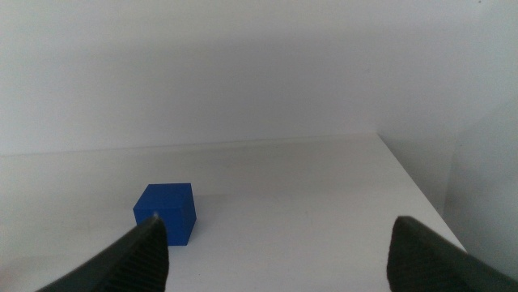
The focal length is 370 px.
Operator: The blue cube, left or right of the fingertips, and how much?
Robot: Best guess: 10.9 cm to the left.
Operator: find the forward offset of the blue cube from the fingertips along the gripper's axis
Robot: Approx. 25.5 cm.
